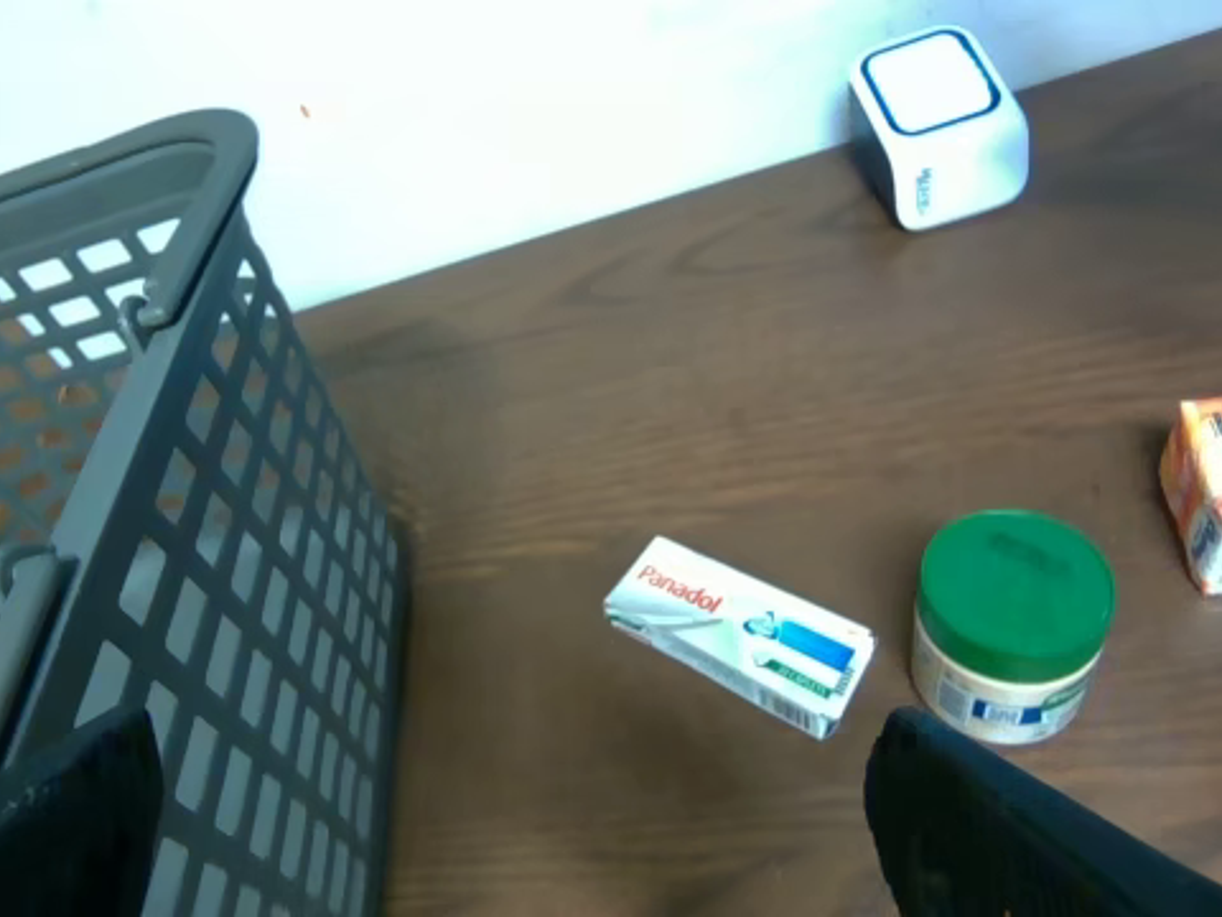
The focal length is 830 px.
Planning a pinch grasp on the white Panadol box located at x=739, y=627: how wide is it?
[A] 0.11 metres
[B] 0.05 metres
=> B
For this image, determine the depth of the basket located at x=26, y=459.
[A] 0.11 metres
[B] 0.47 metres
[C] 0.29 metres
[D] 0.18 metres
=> B
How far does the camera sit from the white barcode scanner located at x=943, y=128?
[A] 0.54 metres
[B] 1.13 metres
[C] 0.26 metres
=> A
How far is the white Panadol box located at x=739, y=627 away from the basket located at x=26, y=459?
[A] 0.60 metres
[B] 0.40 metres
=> B
